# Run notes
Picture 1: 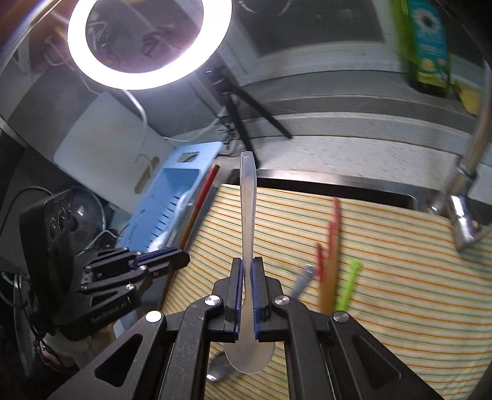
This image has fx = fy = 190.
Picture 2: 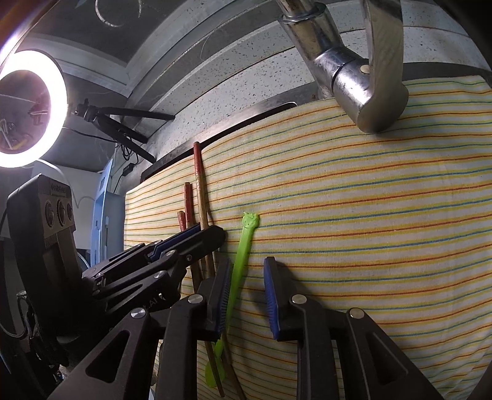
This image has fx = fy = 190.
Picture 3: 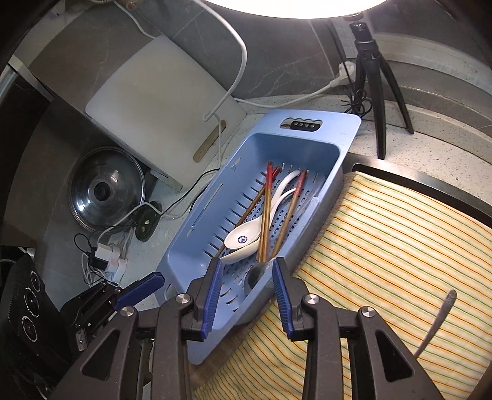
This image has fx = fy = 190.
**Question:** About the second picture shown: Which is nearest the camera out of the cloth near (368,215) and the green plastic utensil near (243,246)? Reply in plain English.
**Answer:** That would be the cloth.

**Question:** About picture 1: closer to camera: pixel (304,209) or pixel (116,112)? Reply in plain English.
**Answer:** The nearer one is pixel (304,209).

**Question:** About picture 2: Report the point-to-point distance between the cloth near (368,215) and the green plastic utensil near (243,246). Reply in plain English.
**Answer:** Approximately 8.9 centimetres.

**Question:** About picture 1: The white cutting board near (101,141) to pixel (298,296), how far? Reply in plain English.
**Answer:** 63.4 centimetres

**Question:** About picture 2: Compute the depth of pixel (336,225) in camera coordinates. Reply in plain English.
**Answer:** The camera is 10.3 centimetres from pixel (336,225).

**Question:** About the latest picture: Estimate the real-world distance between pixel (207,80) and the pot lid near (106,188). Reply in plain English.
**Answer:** My estimate is 44.8 centimetres.

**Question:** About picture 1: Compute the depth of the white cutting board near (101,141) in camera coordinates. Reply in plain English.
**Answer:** 42.2 centimetres, roughly.

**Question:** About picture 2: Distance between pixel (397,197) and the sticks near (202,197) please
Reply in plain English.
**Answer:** Around 15.5 centimetres, point to point.

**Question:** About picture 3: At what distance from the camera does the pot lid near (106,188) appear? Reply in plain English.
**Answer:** Approximately 48.6 centimetres.

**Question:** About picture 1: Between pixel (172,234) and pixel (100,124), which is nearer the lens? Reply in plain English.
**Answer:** Pixel (172,234) is in front.

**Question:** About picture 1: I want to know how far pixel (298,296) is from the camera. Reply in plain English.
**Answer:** The camera is 19.5 centimetres from pixel (298,296).

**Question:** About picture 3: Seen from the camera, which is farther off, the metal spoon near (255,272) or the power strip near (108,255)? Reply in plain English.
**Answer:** The power strip lies farther out.

